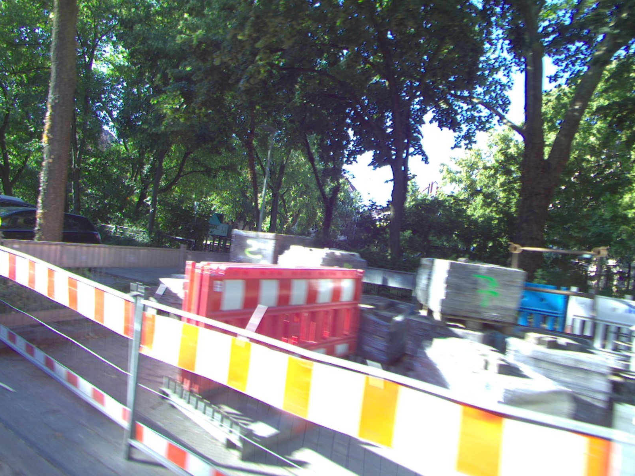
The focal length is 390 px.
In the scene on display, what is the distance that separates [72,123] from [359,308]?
4.55m

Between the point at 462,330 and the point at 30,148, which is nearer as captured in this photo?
the point at 462,330

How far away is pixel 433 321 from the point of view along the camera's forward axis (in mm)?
4431

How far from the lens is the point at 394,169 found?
1172cm

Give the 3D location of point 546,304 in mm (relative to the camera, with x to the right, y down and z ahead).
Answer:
(3449, 962, 5805)

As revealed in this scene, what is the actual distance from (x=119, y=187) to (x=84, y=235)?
13.9 m

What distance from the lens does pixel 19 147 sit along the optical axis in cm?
2437

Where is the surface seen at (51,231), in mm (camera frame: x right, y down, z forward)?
(-3583, -79, 5355)

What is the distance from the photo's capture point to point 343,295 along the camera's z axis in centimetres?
445

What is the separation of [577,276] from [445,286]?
341 inches

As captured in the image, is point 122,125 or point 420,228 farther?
point 122,125

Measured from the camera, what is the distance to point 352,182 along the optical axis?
55.0ft

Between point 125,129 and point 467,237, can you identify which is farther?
point 125,129

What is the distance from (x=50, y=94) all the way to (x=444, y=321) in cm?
572

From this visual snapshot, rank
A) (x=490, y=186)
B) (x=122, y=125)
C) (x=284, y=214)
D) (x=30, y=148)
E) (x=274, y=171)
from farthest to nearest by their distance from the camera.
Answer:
1. (x=284, y=214)
2. (x=490, y=186)
3. (x=274, y=171)
4. (x=30, y=148)
5. (x=122, y=125)

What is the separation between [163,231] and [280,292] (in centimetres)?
1555

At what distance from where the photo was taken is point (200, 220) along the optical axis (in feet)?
59.3

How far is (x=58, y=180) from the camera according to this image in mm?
5366

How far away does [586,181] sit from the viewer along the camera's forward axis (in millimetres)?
11581

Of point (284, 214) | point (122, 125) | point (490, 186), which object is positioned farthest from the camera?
point (284, 214)

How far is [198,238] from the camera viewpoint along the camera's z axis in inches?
694

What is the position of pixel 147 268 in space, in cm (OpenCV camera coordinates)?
(-247, 43, 572)

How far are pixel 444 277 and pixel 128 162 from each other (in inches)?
804
